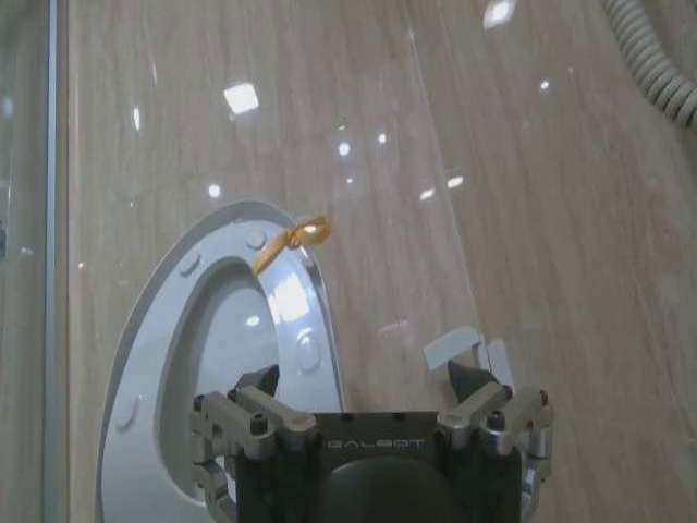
1. Who's farther from the camera here, the spot at pixel (101,83) or the spot at pixel (439,166)?
Given the spot at pixel (101,83) and the spot at pixel (439,166), the farther one from the lens is the spot at pixel (101,83).
2. Who's farther from the camera here, the spot at pixel (57,211) or the spot at pixel (354,362)?
Given the spot at pixel (57,211) and the spot at pixel (354,362), the farther one from the lens is the spot at pixel (57,211).
3. Please report the distance between the lens and the spot at pixel (9,208). (Unit: m)
The camera is separated from the spot at pixel (9,208) by 0.975 m.
